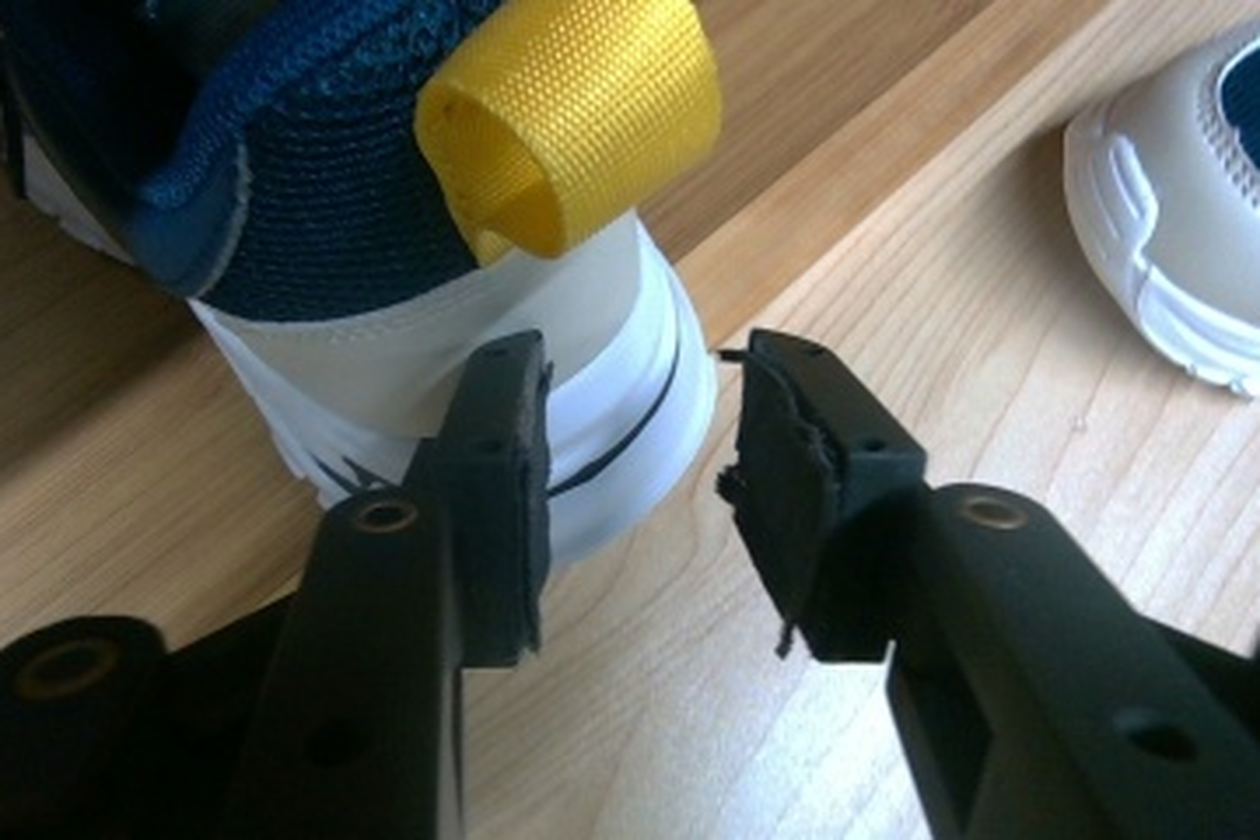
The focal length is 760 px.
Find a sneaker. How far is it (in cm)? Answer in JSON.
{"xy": [1198, 159], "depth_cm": 17.3}
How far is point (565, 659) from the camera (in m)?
0.15
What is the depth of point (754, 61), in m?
0.21
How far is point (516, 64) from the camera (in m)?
0.08
